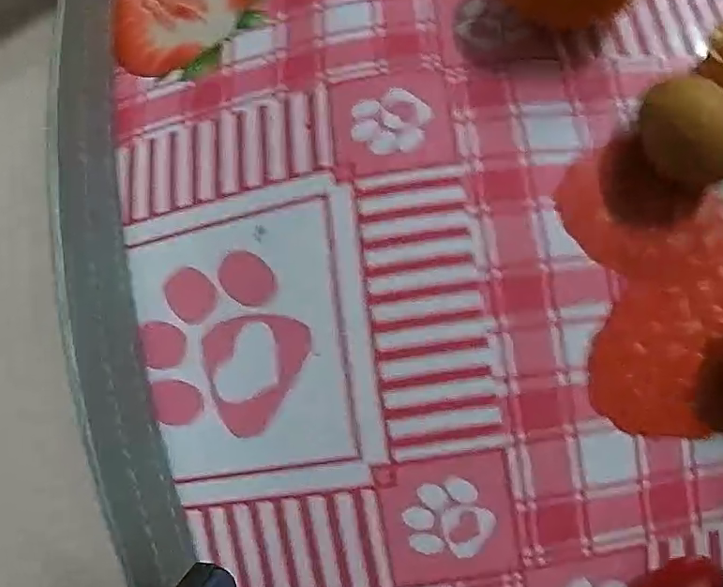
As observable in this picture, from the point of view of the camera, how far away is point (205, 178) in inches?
5.80

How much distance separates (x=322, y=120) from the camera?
5.64 inches

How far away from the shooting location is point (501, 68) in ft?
0.453

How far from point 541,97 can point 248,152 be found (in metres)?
0.075

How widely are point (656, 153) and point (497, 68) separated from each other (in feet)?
0.153

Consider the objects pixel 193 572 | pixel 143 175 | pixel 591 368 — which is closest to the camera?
pixel 193 572

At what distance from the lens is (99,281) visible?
13.5 centimetres

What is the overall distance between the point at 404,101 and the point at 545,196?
0.139ft

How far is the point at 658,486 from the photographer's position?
112mm

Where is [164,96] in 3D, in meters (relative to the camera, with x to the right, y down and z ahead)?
(-0.059, -0.059, 0.156)

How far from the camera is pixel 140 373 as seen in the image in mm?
138

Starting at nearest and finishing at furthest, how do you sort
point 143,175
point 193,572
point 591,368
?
1. point 193,572
2. point 591,368
3. point 143,175

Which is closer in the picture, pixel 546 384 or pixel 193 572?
pixel 193 572

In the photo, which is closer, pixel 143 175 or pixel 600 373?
pixel 600 373

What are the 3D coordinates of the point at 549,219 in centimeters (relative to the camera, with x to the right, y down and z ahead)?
(4.3, -1.8, 12.8)

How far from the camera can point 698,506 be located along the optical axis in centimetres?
10.9

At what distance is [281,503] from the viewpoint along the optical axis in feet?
0.419

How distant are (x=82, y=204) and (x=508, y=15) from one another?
0.391ft

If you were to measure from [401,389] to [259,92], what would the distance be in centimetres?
8.8

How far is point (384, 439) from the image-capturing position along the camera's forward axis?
12.6 centimetres

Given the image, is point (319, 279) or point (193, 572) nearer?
point (193, 572)

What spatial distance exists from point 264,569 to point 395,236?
0.084 meters

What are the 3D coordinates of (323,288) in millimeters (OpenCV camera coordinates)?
(-9, -1, 135)
